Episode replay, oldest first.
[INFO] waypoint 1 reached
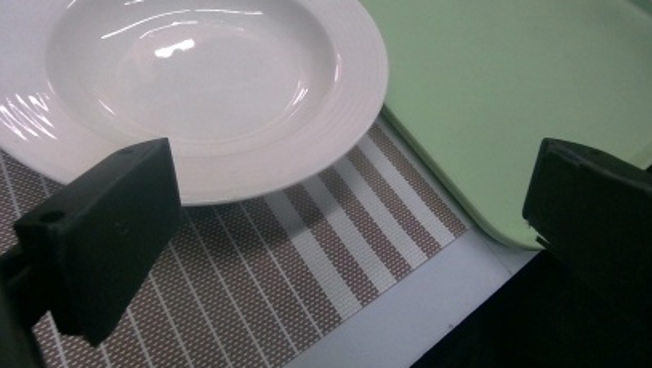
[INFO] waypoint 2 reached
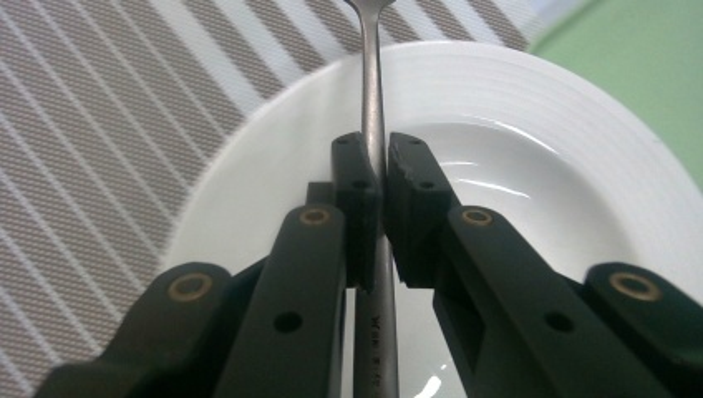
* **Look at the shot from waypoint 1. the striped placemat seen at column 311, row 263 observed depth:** 17.4 centimetres
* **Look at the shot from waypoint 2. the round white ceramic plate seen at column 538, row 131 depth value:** 14.5 centimetres
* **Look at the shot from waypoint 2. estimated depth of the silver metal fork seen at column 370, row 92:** 10.9 centimetres
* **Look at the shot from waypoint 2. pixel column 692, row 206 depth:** 14.4 centimetres
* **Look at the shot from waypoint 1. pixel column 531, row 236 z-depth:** 20.2 centimetres
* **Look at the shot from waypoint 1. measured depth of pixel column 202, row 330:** 15.0 centimetres
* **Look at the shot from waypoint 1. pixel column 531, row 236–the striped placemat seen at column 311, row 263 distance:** 13.1 centimetres
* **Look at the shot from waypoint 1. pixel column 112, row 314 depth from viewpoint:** 6.5 centimetres
